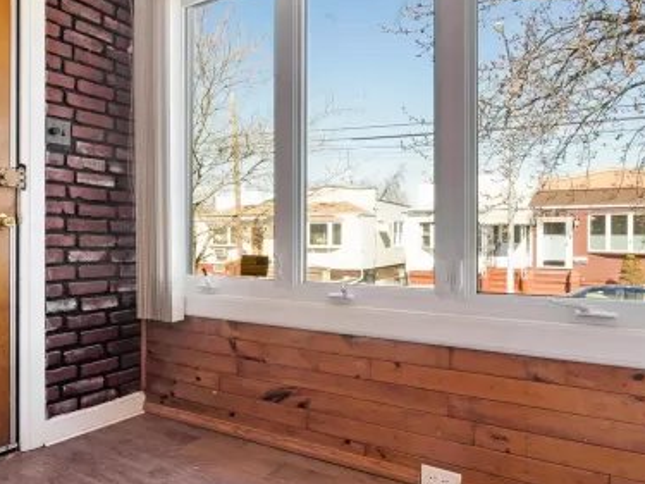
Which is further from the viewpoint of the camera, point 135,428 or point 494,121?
point 135,428

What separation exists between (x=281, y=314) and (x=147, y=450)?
30.7 inches

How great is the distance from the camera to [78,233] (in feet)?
7.58

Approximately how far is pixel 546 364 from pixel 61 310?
6.12 ft

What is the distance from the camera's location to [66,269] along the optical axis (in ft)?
7.37

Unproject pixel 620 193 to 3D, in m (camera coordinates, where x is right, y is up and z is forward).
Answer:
(0.89, 0.15, 1.82)

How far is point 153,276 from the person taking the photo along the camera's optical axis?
97.4 inches

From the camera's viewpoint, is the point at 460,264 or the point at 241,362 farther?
the point at 241,362

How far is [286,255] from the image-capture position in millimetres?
2309

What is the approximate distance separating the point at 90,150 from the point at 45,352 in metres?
0.91

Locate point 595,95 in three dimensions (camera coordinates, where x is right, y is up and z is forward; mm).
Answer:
(832, 459, 1841)

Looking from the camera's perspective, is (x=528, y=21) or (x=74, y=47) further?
(x=74, y=47)

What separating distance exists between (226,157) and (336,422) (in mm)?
1245

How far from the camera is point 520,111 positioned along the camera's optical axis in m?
1.93

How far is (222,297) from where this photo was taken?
2.41 m

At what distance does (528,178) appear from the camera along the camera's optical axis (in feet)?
6.30

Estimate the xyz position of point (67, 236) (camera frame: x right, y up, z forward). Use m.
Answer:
(-1.13, 0.02, 2.25)

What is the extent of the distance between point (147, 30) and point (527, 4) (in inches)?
63.1

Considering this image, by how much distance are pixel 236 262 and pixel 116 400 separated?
34.5 inches

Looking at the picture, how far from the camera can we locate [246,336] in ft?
7.83

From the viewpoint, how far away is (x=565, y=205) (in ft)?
6.19
